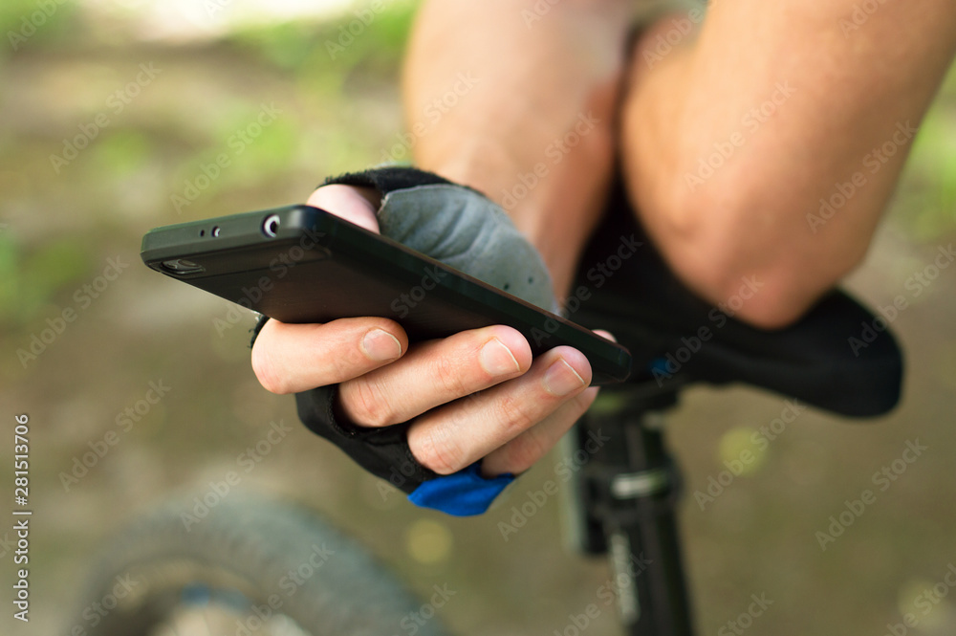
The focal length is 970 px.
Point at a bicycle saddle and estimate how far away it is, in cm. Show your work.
Location: (722, 341)
Edges: (578, 278), (900, 390)
Apparent size = √((900 - 578)² + (390 - 278)²) = 341 px
Actual size ≈ 13.2 cm
Distance = focal length × actual size / apparent size = 970 × 13.2 / 341 = 37.5 cm
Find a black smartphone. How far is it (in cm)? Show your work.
Location: (355, 282)
Edges: (148, 232), (626, 351)
Apparent size = √((626 - 148)² + (351 - 232)²) = 493 px
Actual size ≈ 12.3 cm
Distance = focal length × actual size / apparent size = 970 × 12.3 / 493 = 24.2 cm
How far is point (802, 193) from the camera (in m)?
0.316
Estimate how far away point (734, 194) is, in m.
0.325
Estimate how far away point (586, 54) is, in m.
0.419
